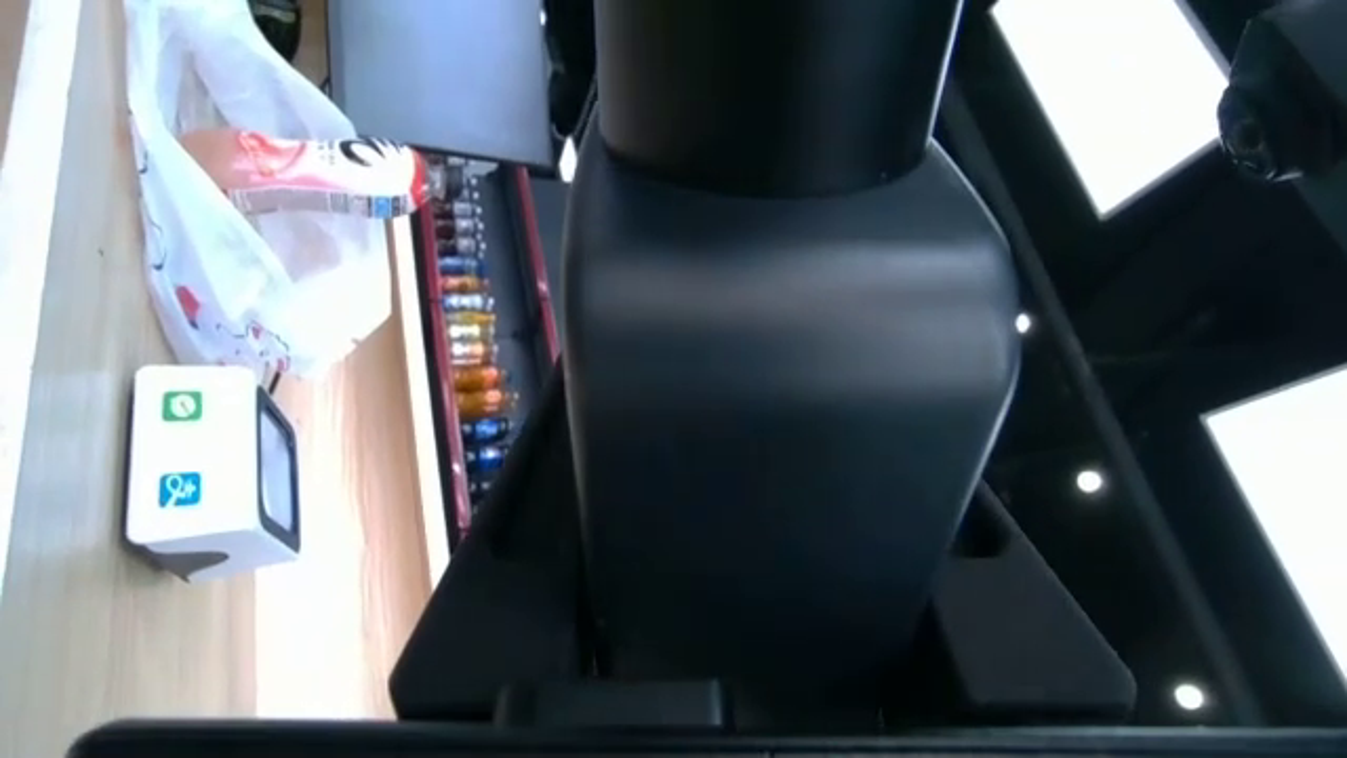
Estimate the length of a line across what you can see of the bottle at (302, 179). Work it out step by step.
True size ≈ 5.6 cm
Edges: (301, 210), (305, 141)
Size in pixels = sqrt((305 - 301)^2 + (210 - 141)^2) = 69 px
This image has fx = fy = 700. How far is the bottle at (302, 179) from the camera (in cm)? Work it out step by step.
Depth = focal length * true size / size in pixels = 700 * 5.6 / 69 = 56.8 cm
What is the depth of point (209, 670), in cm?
48.9
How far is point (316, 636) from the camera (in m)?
0.694
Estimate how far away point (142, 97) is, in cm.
37.8
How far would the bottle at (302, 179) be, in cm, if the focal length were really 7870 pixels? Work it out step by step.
Depth = focal length * true size / size in pixels = 7870 * 5.6 / 69 = 638.7 cm
